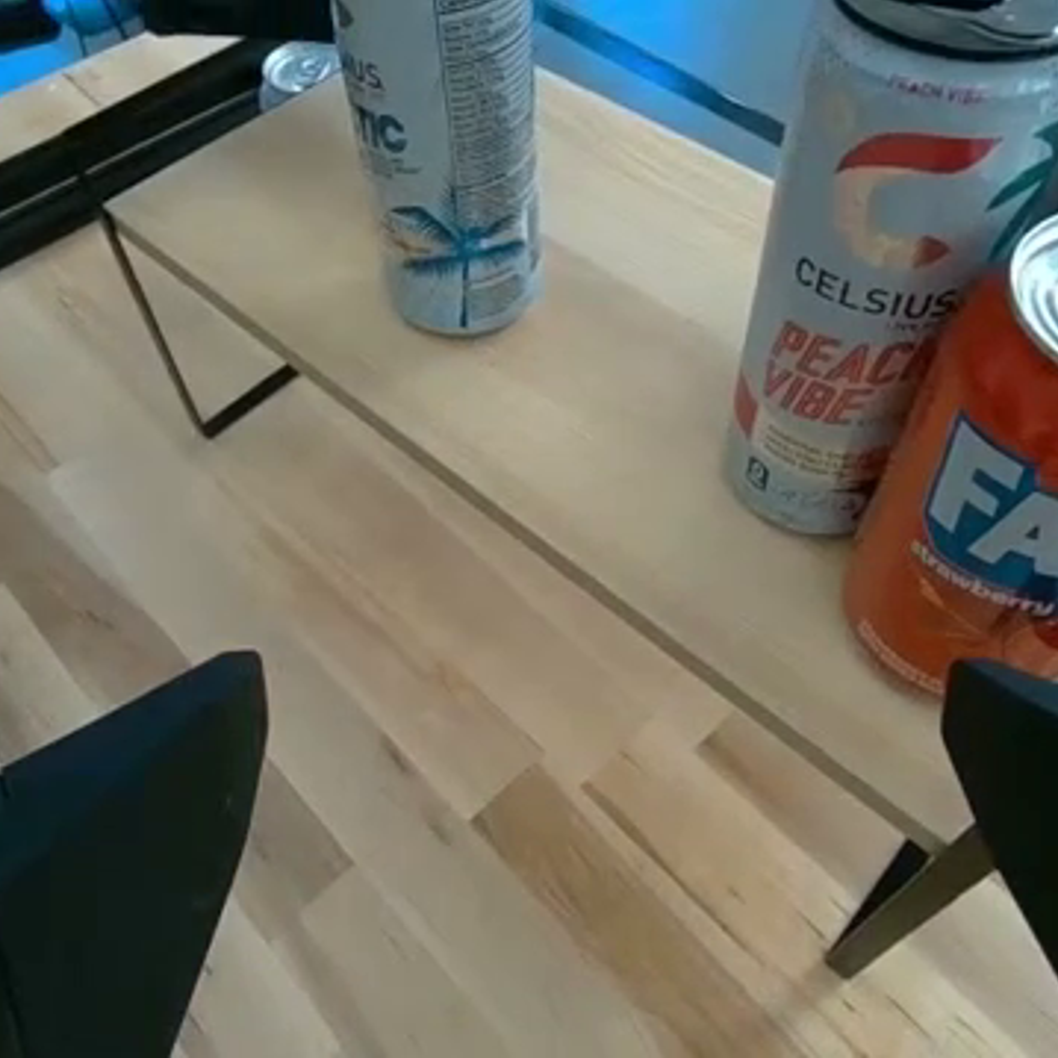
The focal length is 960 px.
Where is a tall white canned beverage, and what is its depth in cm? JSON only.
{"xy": [440, 51], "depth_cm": 26.2}
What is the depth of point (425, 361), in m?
0.342
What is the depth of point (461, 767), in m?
0.409
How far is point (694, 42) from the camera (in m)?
2.284
